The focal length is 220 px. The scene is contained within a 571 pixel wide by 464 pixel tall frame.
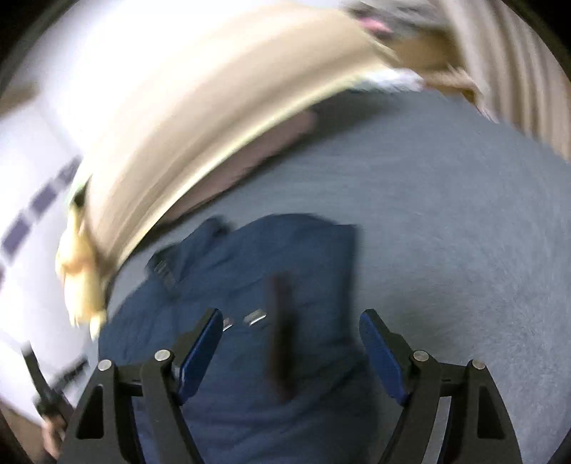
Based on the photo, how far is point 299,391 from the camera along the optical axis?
13.9 cm

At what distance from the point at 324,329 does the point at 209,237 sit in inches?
8.84

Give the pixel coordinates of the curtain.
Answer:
[516,60]

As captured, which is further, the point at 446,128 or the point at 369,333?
the point at 446,128

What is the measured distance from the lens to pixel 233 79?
31.3cm

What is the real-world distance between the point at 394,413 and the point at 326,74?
1.653 ft

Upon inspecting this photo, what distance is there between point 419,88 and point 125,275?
3.357 feet

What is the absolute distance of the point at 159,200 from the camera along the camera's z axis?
1.515 feet

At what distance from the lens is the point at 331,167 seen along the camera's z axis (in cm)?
33.7

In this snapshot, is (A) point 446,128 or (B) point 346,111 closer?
(A) point 446,128

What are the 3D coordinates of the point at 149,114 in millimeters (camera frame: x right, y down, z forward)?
(-309, -311, 349)

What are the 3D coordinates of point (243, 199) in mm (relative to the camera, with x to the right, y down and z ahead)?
(-83, -101, 407)

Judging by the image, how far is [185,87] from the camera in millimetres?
318

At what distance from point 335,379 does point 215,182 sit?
1.650 ft

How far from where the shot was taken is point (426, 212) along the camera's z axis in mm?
202

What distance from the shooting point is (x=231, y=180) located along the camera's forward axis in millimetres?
507

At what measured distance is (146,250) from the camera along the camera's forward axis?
1.657 ft

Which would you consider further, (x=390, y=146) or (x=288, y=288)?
(x=390, y=146)
